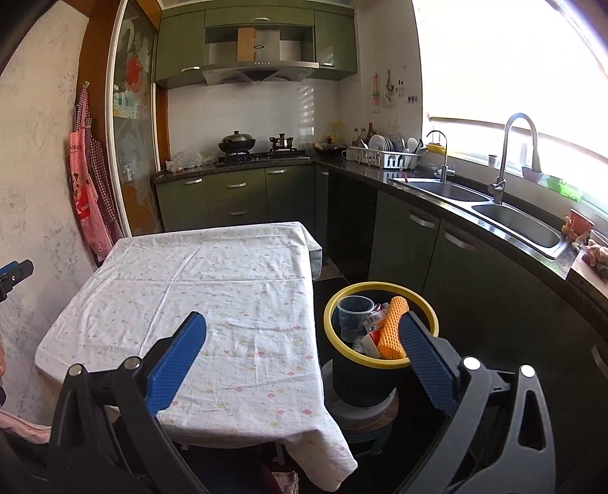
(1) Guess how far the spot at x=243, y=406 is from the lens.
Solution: Roughly 0.230 meters from the viewpoint.
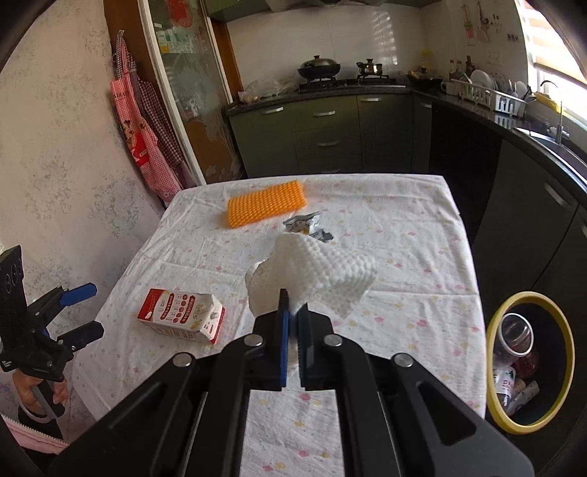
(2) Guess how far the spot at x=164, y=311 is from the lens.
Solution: Roughly 0.245 meters from the viewpoint.
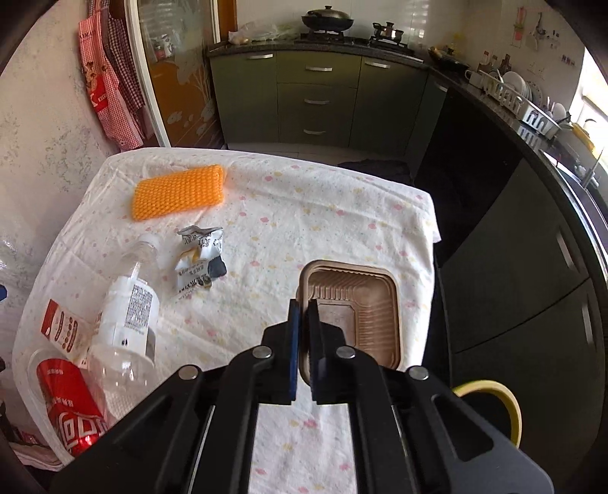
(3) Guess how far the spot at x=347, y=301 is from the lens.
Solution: Roughly 0.146 meters from the viewpoint.
